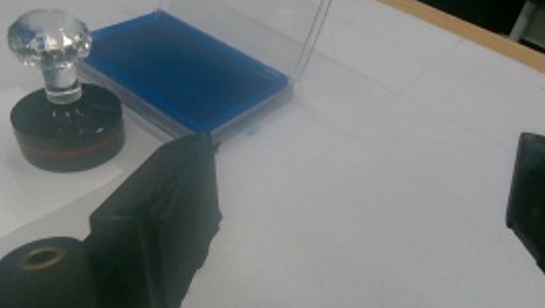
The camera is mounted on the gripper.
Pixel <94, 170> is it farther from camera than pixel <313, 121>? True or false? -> False
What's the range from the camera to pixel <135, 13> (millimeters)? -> ~388 millimetres
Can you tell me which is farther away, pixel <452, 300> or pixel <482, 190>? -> Pixel <482, 190>
